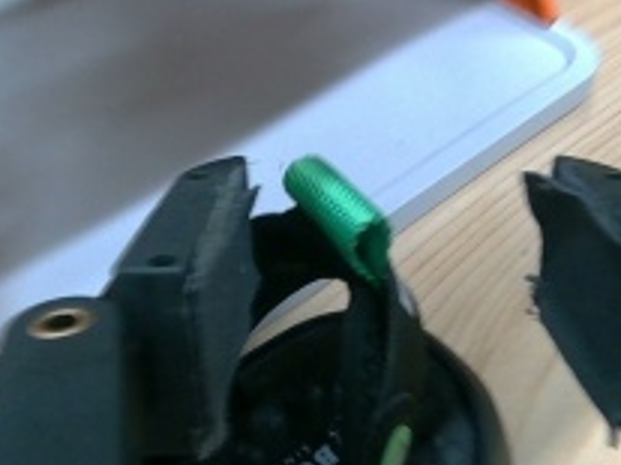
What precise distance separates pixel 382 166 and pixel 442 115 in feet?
0.11

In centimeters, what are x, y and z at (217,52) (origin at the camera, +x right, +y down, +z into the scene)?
(-3.7, -7.3, 26.5)

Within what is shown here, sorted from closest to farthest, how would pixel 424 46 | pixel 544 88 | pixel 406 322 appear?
pixel 406 322 < pixel 544 88 < pixel 424 46

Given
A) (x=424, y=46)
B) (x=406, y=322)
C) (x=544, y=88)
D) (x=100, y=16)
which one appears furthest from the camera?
(x=100, y=16)

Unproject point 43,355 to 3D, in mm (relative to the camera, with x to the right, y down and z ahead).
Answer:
(-28, 13, 71)

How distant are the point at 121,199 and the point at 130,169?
13mm

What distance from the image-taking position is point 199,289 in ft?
0.26

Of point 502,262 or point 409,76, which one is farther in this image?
point 409,76

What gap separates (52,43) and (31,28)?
0.051ft

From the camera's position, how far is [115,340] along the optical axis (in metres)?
0.07

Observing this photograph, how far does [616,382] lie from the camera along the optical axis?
87mm

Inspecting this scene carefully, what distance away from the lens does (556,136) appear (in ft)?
0.78

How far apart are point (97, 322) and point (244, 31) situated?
21.9 cm

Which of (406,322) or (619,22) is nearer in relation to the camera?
(406,322)

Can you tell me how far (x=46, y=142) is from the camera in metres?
0.24

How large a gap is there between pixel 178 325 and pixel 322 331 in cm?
6.7

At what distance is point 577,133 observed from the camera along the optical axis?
23.8cm

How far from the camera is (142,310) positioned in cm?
8.0

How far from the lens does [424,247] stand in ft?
0.69

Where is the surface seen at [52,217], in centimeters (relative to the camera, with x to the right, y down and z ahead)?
(-8.3, -0.5, 21.7)

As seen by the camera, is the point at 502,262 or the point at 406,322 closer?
the point at 406,322

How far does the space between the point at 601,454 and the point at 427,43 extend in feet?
0.55

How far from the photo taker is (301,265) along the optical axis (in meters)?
0.13
